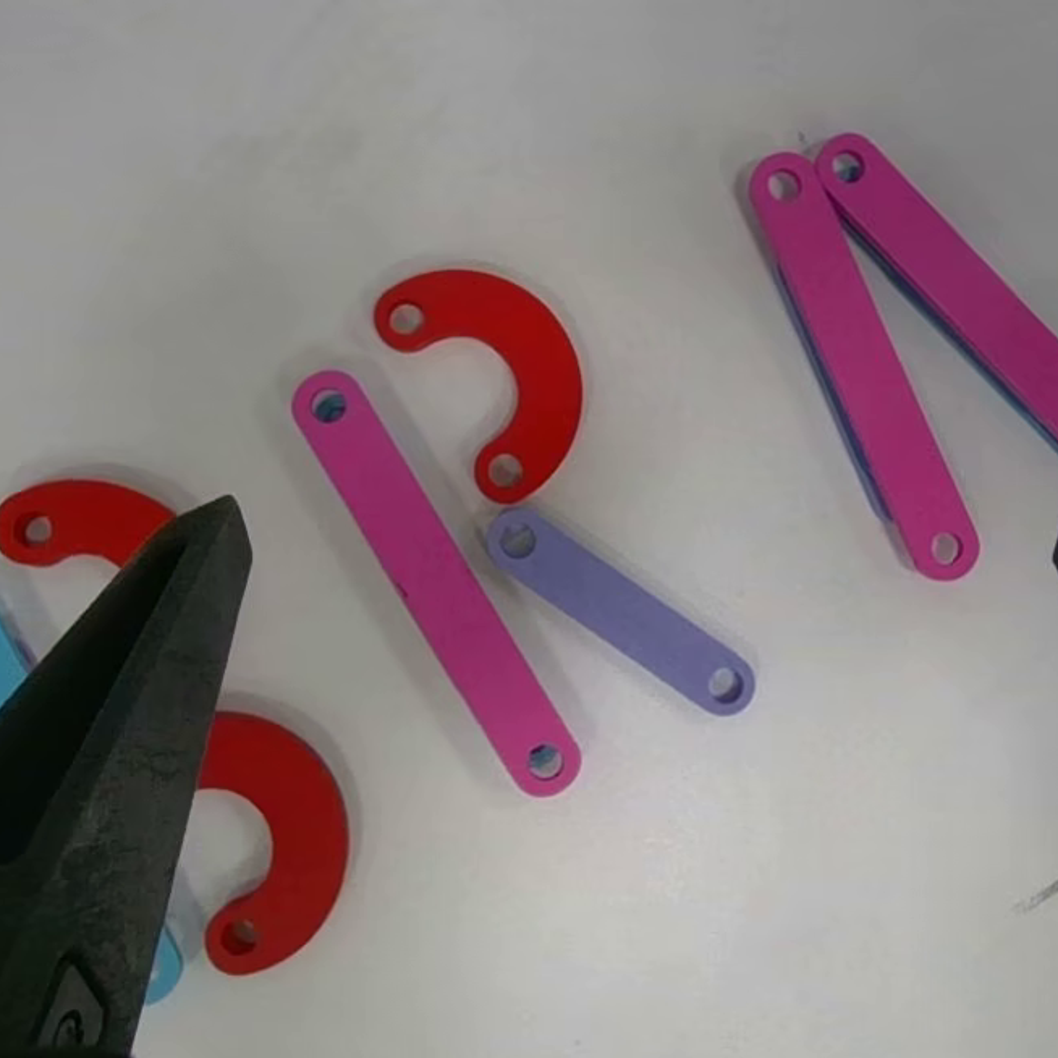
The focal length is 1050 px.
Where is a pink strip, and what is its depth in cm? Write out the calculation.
Position in the image: (429, 571)
Edges: (311, 378), (561, 790)
Size in the image = √((561 − 311)² + (790 − 378)²) = 482 px
Actual size ≈ 13.1 cm
Depth = focal length × actual size / size in the image = 1050 × 13.1 / 482 = 28.5 cm
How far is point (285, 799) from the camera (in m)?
0.282
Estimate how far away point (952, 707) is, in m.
0.307
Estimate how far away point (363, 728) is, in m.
0.291
